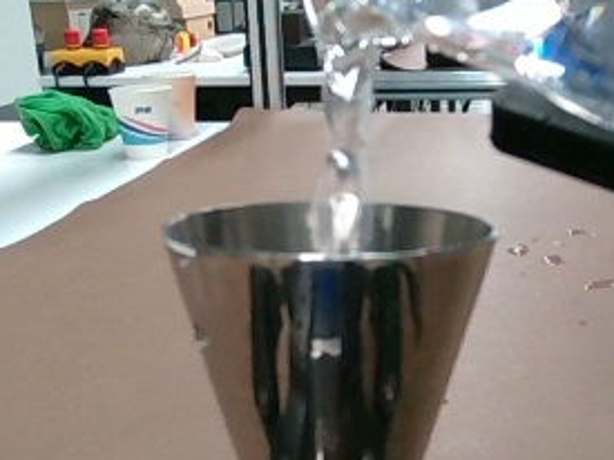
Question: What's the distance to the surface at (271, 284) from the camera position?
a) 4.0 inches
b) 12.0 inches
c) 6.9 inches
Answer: a) 4.0 inches

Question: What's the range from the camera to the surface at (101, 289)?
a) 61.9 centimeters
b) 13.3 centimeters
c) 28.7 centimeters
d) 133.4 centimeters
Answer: a) 61.9 centimeters

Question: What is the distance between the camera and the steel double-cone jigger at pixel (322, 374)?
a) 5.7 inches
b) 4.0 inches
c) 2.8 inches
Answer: b) 4.0 inches

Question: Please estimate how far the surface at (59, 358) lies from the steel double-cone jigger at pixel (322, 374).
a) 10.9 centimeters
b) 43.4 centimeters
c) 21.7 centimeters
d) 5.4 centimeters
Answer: b) 43.4 centimeters

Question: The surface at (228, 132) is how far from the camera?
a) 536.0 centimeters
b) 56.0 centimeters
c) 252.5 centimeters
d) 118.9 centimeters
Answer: d) 118.9 centimeters

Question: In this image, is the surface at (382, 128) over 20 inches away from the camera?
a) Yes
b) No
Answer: a) Yes

